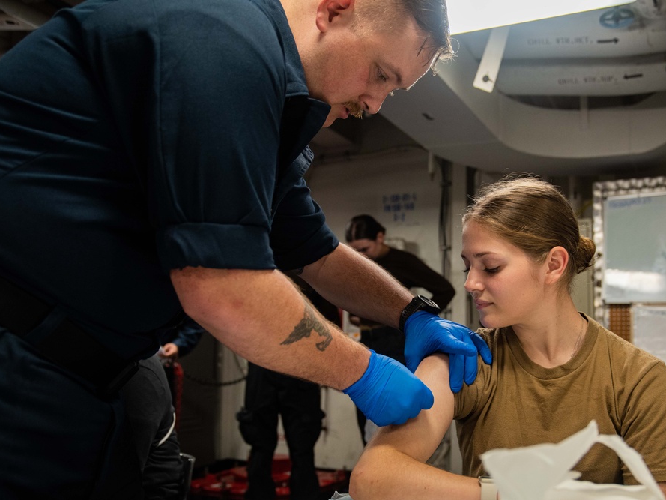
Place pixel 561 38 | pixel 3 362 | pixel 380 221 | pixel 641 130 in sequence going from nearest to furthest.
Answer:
pixel 3 362 < pixel 561 38 < pixel 641 130 < pixel 380 221

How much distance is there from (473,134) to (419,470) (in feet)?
10.7

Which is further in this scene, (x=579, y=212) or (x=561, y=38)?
(x=579, y=212)

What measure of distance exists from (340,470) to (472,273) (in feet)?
12.5

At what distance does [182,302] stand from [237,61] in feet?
1.01

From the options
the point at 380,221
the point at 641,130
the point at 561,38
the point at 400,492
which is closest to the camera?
the point at 400,492

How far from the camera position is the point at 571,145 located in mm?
4141

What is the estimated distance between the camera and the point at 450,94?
3396 mm

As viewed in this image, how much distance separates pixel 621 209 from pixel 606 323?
29.9 inches

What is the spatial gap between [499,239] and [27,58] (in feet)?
3.37

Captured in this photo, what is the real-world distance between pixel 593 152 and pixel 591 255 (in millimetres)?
2941

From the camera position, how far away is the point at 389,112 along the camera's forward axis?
3.70 m

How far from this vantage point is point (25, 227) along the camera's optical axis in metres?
0.75

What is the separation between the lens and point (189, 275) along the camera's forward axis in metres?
0.73

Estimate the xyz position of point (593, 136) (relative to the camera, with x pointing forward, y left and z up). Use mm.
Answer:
(4131, -1777, 771)

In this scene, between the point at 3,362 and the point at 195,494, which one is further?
the point at 195,494

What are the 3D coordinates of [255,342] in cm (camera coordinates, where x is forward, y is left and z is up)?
(78, 10, -12)

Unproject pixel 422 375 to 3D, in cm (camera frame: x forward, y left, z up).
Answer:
(131, -19, -27)

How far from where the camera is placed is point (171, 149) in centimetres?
71

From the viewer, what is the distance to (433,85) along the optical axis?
3283 millimetres

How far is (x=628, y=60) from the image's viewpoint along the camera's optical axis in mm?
3623

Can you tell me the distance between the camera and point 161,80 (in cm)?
73
